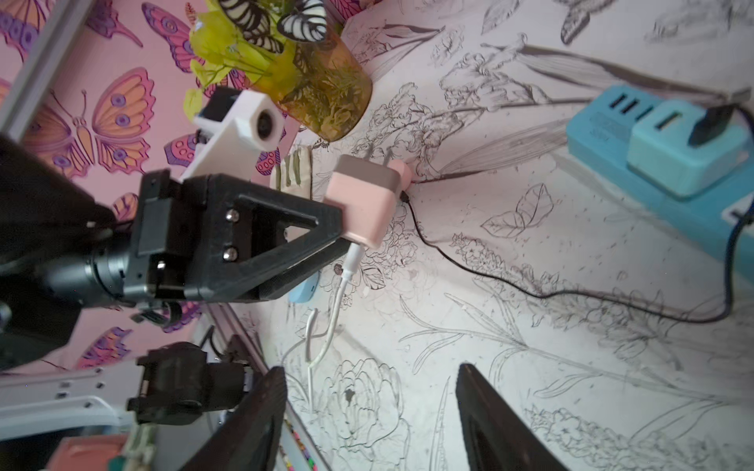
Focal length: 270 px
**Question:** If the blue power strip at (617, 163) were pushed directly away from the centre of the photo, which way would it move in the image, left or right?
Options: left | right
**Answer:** right

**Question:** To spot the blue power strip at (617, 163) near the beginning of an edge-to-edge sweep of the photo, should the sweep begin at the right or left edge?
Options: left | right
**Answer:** right

